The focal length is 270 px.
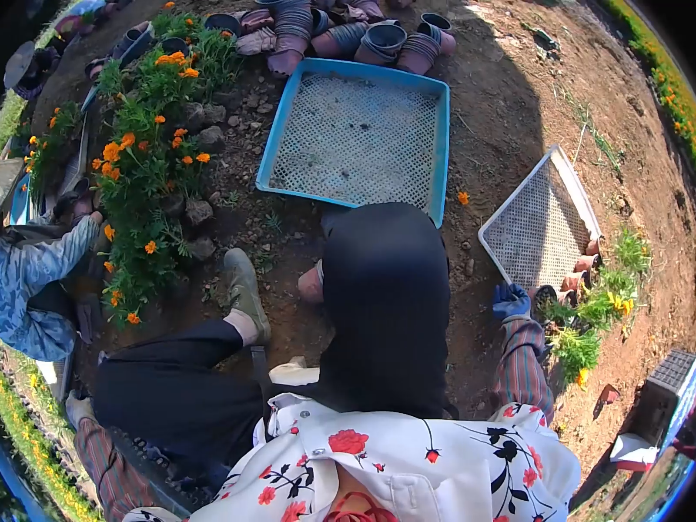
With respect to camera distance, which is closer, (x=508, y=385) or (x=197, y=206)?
(x=508, y=385)

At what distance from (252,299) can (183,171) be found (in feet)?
1.127

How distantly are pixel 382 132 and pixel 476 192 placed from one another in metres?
0.285

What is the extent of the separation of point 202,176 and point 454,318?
28.01 inches

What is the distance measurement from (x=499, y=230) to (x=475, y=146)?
0.232m

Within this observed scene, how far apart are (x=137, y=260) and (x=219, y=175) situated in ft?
0.914

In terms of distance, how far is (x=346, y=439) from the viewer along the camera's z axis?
0.697ft

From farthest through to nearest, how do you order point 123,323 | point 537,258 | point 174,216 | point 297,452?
point 537,258 > point 174,216 > point 123,323 > point 297,452

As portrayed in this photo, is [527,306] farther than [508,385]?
Yes

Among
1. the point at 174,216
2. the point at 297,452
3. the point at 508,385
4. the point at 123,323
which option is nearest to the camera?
the point at 297,452

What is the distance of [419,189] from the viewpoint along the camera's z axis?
24.30 inches

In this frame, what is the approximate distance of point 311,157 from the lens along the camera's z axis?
587mm

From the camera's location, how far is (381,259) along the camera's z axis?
209 mm

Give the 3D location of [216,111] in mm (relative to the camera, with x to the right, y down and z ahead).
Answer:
(-294, -357, 495)

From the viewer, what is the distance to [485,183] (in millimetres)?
627

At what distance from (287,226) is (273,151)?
18.1cm

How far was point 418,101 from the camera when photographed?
60.9 centimetres

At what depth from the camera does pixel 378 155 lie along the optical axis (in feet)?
2.006

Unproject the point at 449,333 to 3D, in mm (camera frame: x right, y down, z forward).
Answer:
(263, 182, 634)

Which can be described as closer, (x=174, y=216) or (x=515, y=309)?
(x=515, y=309)

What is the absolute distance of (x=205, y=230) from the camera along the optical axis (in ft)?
1.947

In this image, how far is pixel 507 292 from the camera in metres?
0.561

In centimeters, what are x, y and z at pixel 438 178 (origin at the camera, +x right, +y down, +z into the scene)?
(21.6, -19.5, 58.4)
